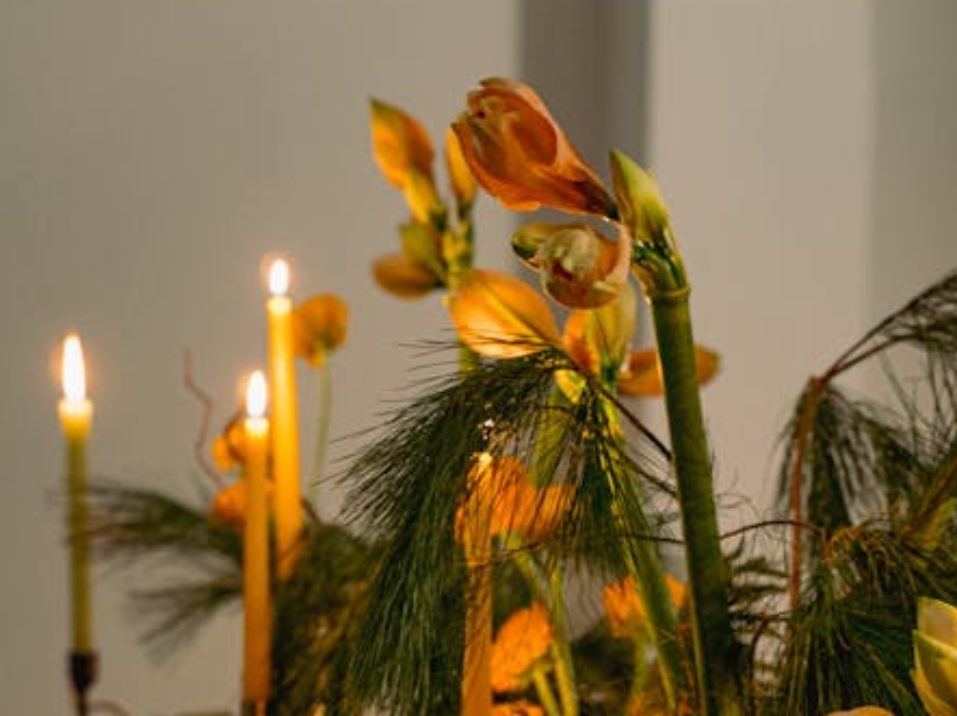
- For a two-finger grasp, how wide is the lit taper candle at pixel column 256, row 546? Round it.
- ~2 cm
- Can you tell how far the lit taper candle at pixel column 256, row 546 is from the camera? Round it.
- ~269 cm
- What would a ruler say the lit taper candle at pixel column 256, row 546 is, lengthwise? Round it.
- ~27 cm
